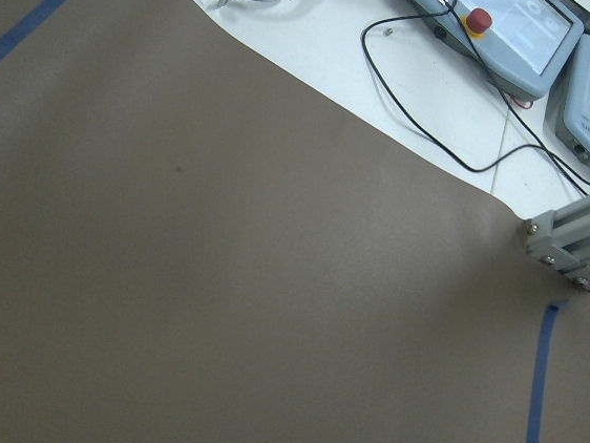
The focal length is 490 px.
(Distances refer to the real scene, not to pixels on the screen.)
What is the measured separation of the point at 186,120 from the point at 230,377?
0.157 m

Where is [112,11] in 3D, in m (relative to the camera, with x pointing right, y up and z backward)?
(-0.119, 0.137, -0.315)

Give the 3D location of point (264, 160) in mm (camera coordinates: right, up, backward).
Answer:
(-20, 40, -316)

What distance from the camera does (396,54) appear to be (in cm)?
57.4

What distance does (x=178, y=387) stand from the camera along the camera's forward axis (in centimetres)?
24.4

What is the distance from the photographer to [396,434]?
10.95 inches

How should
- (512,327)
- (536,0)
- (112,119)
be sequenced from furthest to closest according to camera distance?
(536,0)
(512,327)
(112,119)

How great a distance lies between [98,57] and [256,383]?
0.709 feet

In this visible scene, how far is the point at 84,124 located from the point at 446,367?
0.864ft

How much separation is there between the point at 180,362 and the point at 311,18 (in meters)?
0.425

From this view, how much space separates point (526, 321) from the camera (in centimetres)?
35.0

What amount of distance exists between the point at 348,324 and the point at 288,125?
0.139 meters

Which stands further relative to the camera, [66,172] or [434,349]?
[434,349]

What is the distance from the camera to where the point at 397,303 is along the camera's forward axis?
12.35 inches

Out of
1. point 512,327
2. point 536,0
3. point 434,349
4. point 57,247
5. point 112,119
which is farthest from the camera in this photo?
point 536,0

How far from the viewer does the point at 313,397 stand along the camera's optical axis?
26.9 cm

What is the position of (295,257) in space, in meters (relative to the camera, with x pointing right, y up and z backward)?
(0.000, -0.022, -0.298)

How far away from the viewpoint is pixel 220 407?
0.248 meters

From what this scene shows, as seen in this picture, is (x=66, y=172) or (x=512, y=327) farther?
(x=512, y=327)

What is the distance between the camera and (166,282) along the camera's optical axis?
0.261 metres

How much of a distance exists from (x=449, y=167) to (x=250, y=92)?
0.287m

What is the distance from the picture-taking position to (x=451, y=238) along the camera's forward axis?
353mm
